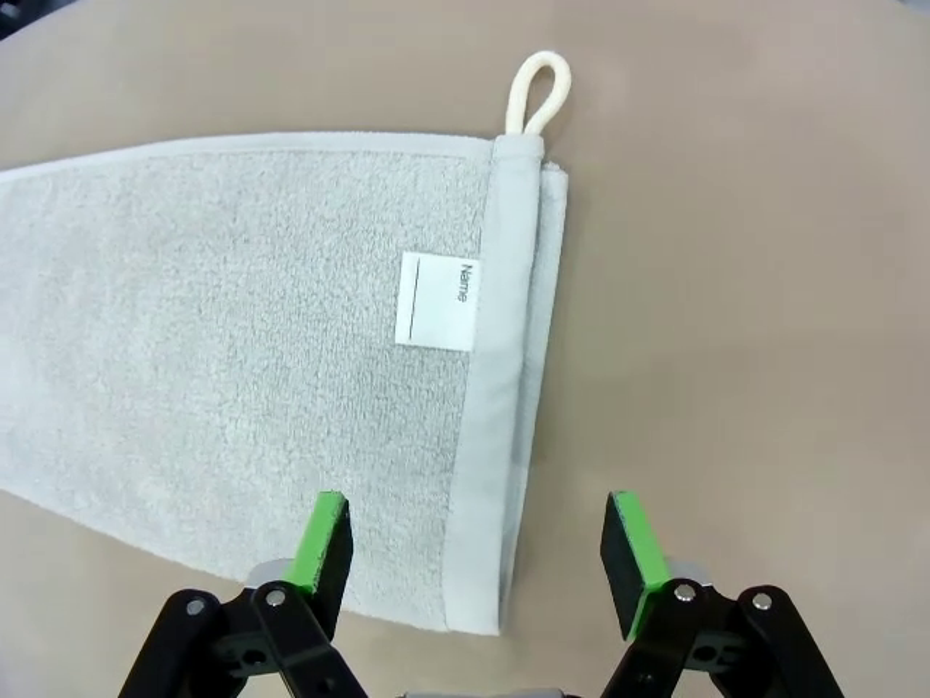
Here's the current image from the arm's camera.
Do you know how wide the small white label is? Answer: About 0.028 m
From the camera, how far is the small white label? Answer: About 0.179 m
